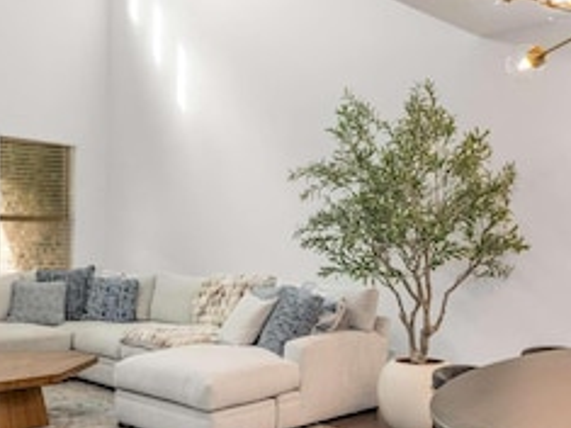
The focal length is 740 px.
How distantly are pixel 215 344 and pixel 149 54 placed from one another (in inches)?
147

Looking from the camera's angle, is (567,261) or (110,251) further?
(110,251)

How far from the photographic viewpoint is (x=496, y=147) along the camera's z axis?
518 cm

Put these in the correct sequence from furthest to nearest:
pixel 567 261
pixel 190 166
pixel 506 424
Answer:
pixel 190 166, pixel 567 261, pixel 506 424

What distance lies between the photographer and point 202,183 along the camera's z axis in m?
7.14

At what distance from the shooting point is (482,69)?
207 inches

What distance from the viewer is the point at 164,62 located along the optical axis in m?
7.58

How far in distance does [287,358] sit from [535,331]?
5.57 ft

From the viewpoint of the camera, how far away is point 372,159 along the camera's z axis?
491 centimetres

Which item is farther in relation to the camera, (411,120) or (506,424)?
(411,120)

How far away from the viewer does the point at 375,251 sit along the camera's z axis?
15.8 feet

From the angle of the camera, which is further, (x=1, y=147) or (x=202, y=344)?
(x=1, y=147)

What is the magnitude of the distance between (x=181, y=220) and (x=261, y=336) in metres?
2.52

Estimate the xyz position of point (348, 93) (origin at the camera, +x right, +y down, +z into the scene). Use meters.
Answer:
(0.50, -0.93, 5.79)

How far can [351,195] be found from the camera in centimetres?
519

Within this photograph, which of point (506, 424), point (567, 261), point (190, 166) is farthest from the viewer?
point (190, 166)

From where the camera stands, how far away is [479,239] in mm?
4891

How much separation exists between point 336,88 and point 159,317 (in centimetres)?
250

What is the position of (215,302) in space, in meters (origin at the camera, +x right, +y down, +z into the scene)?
(-0.57, 0.73, 6.03)

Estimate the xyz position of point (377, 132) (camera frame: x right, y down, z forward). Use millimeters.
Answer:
(716, -617, 5706)

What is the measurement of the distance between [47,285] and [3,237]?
120cm

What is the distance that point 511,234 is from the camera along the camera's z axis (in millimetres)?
4885

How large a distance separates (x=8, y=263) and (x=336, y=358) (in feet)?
13.5
